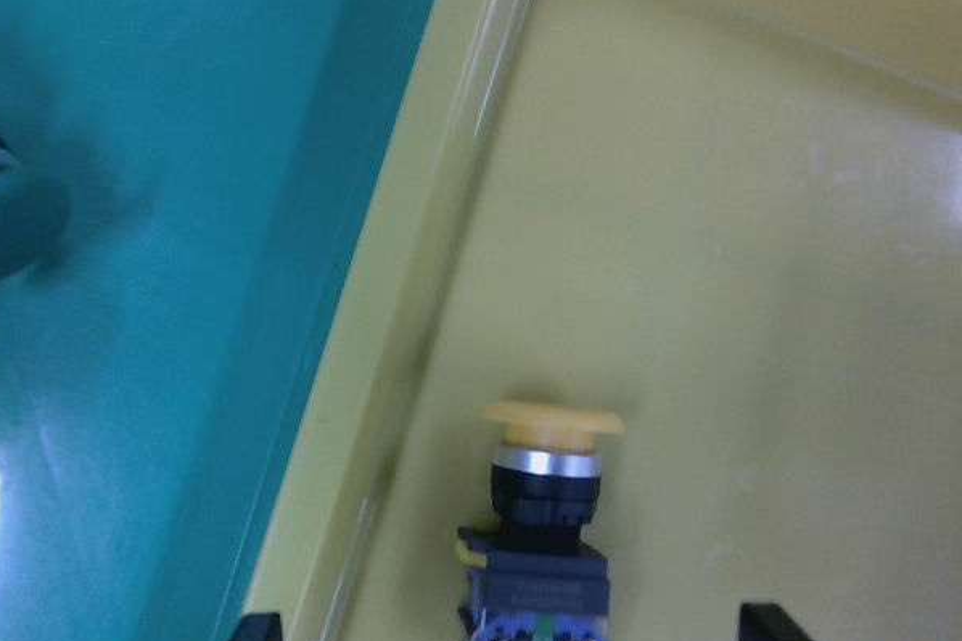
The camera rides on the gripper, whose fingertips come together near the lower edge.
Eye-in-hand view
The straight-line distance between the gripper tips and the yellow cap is 5 cm.
